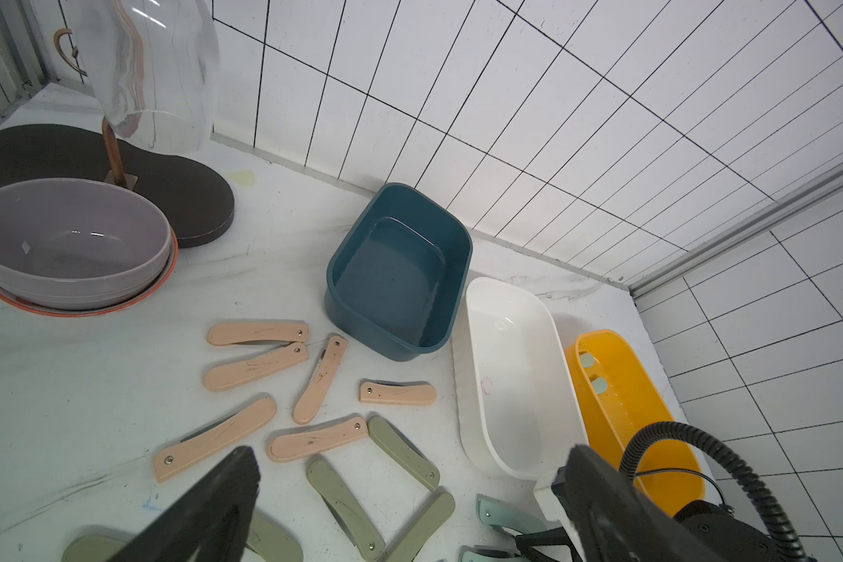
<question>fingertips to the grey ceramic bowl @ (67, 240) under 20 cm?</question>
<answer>no</answer>
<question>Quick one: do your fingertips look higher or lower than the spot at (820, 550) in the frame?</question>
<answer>higher</answer>
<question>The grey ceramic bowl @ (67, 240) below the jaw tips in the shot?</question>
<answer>no</answer>
